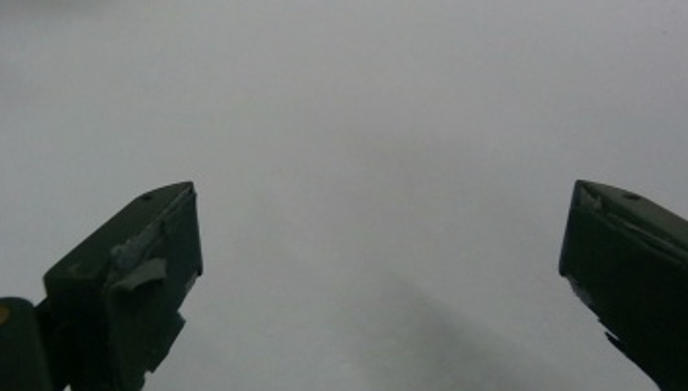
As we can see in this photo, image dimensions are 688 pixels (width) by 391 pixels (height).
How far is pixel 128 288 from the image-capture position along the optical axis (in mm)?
65

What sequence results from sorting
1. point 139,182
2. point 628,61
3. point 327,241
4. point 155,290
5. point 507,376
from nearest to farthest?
point 155,290
point 507,376
point 327,241
point 139,182
point 628,61

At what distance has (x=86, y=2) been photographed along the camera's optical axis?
27.3cm

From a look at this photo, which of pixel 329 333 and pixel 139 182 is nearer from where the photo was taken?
pixel 329 333

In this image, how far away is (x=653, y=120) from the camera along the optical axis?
179 mm

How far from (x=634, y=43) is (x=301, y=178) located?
180mm

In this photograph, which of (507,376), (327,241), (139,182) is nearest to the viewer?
(507,376)

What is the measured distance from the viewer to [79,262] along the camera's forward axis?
62 millimetres

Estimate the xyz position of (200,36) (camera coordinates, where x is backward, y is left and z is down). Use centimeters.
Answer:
(-24.0, 8.3, -9.2)

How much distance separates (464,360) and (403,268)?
3.4cm

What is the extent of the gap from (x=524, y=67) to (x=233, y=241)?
158mm

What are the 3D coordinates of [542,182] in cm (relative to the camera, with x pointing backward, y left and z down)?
(-16.4, -7.7, -0.5)

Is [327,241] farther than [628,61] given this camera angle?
No

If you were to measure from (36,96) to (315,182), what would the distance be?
16.3cm

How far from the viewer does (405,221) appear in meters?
0.158

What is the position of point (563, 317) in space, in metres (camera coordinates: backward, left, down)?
(-0.134, -0.069, 0.038)

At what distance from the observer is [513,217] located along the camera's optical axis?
0.156 m

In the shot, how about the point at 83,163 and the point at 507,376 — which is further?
the point at 83,163

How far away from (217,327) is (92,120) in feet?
0.429

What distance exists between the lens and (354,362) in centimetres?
13.0

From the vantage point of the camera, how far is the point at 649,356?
2.76 inches

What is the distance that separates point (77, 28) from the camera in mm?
255
